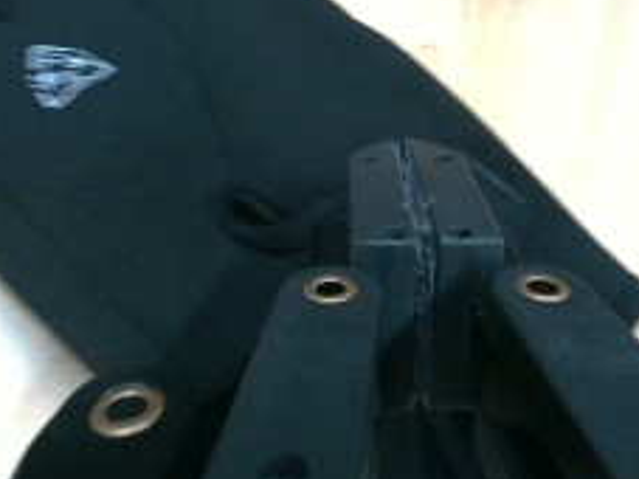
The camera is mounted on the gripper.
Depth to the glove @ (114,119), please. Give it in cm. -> 15 cm
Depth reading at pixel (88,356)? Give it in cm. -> 11 cm
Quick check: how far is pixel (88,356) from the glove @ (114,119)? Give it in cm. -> 7 cm
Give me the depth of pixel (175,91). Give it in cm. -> 17 cm
